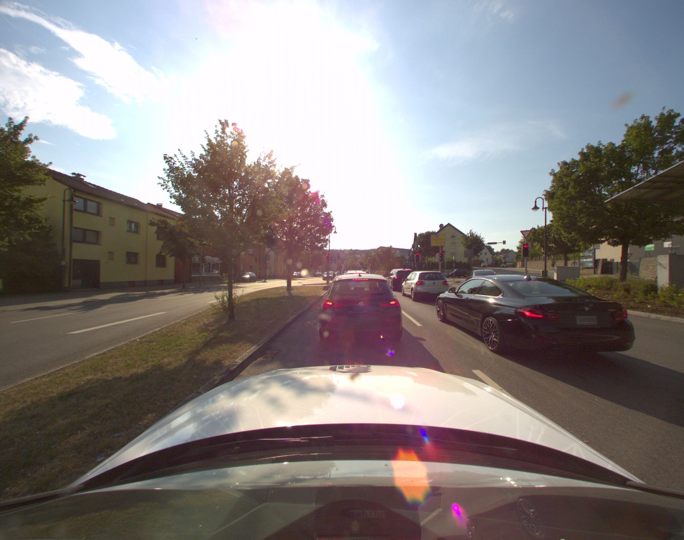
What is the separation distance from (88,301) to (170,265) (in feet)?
48.8

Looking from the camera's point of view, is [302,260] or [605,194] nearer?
[605,194]

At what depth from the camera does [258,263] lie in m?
53.0

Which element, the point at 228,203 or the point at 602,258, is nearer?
the point at 228,203

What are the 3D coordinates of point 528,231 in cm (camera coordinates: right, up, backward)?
(1551, 314, -2183)

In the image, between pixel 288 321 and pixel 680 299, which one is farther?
pixel 680 299

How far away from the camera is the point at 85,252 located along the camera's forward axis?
18.6 meters

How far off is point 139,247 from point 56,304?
40.9 feet

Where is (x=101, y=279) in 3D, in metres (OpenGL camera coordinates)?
(-19.02, -0.85, -19.89)

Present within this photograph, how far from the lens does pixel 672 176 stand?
28.7ft

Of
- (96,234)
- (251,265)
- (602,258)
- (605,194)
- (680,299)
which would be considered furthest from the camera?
(251,265)

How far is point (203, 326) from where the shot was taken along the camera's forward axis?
647 centimetres

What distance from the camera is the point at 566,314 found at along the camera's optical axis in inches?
152

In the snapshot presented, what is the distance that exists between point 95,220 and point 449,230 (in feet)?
223

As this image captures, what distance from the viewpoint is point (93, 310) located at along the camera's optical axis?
10.5 metres

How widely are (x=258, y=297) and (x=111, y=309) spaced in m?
5.97

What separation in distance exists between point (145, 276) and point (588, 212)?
32864 mm

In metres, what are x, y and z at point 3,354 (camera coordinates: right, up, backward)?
(-6.42, -1.60, -4.79)

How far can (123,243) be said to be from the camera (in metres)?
21.7

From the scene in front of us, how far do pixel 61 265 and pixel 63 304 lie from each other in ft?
23.5

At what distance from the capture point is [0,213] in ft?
36.1

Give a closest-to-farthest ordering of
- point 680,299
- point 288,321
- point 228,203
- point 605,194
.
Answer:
point 228,203 < point 288,321 < point 680,299 < point 605,194

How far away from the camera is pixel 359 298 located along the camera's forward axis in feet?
16.3
